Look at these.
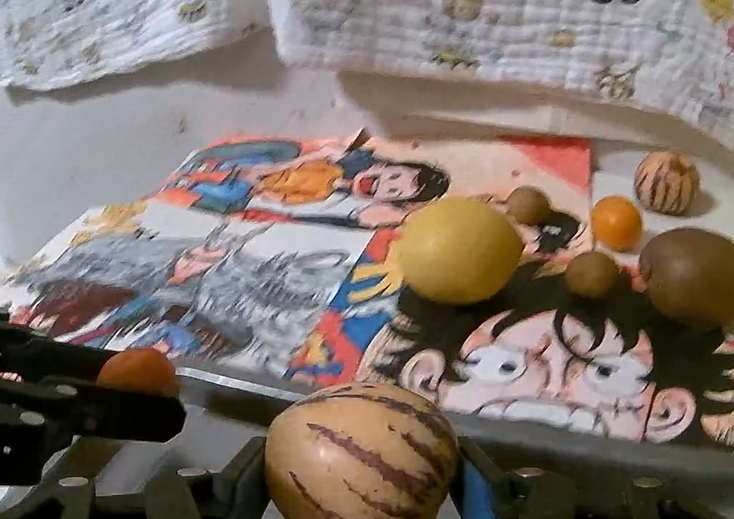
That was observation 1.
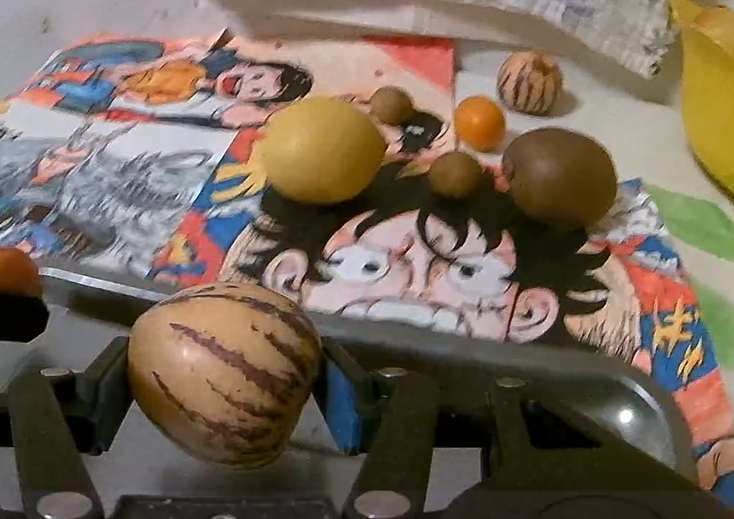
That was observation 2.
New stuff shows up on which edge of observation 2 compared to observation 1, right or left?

right

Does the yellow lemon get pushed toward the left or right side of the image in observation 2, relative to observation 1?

left

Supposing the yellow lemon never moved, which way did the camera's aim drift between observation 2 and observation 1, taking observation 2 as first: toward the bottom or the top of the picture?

the top

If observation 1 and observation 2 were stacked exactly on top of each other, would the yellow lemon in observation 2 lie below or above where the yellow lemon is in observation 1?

above

